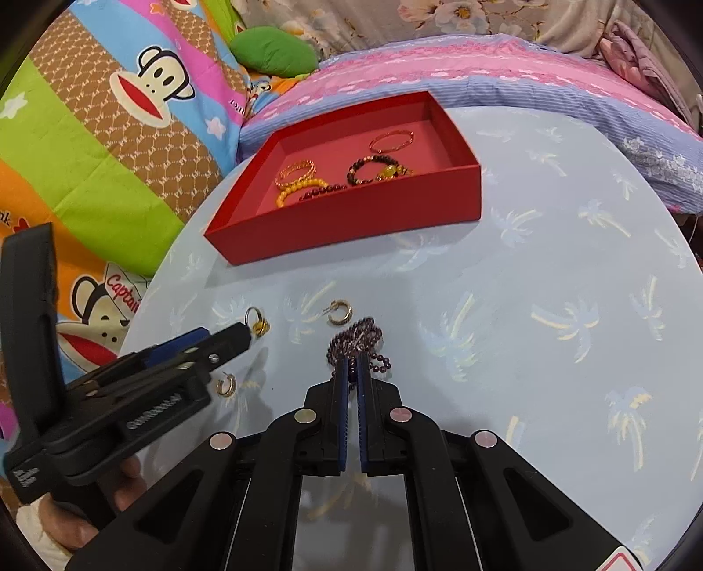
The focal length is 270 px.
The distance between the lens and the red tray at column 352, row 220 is 20.5 centimeters.
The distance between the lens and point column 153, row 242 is 34.5 centimeters.
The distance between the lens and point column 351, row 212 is 19.9 centimeters.
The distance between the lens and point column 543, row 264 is 15.6 centimeters.
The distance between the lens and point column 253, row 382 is 18.1 centimeters.
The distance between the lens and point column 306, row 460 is 6.5 centimeters.
